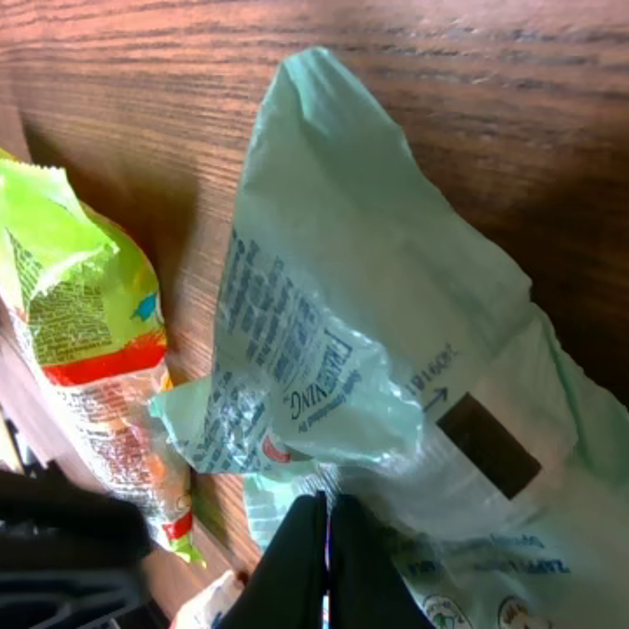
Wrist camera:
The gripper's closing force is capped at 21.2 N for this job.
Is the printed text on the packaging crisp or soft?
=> Soft and slightly blurry
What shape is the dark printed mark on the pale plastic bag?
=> The dark mark is a rectangle.
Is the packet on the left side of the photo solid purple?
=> No, the packet on the left is mostly bright green with some red.
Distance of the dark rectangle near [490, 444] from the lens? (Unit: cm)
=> around 6.6 centimeters
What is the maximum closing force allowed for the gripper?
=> The closing force is capped at 21.2 N.
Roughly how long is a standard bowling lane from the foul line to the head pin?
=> About 18 metres (60 feet)
